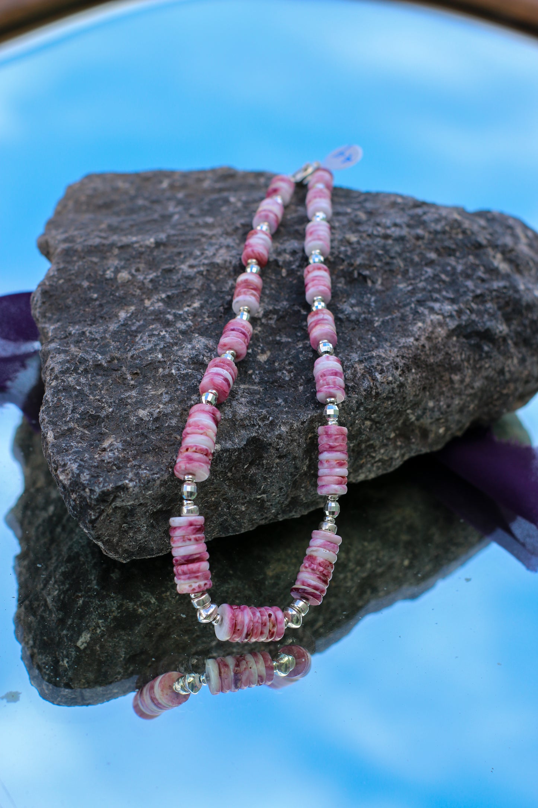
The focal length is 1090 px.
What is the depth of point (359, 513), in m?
0.323
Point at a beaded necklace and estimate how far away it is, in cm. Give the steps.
Position in the image: (218, 393)
Opposite edges: (238, 640), (306, 163)
Span in pixels = sqrt((306 - 238)^2 + (640 - 163)^2) = 482 px
Actual span ≈ 13.0 cm
Depth = focal length * actual span / span in pixels = 1090 * 13.0 / 482 = 29.4 cm
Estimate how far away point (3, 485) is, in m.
0.322
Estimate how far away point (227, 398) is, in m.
0.299
